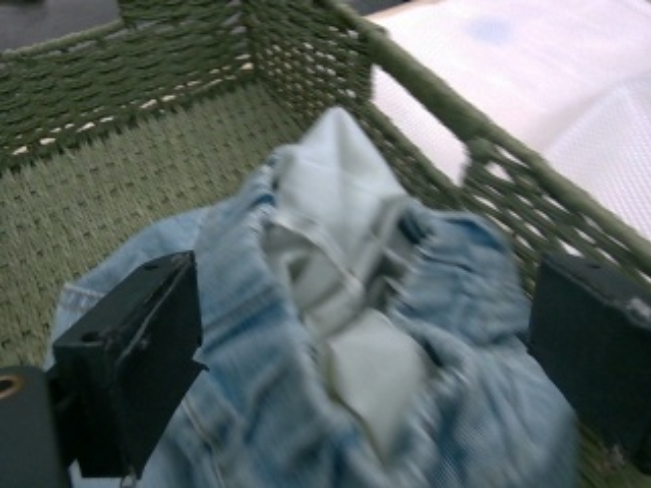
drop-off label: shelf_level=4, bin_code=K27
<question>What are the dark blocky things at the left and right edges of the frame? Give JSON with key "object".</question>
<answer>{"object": "gripper fingers"}</answer>
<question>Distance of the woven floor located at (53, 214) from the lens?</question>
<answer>11.9 inches or so.</answer>
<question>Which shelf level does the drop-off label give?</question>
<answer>The label gives shelf level 4.</answer>
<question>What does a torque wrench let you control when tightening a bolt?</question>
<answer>It lets you control how much torque is applied to the bolt.</answer>
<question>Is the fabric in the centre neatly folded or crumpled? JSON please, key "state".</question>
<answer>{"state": "crumpled"}</answer>
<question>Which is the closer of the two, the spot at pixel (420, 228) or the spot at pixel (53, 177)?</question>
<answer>The spot at pixel (420, 228) is closest.</answer>
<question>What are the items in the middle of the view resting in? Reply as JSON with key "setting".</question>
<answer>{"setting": "green woven basket"}</answer>
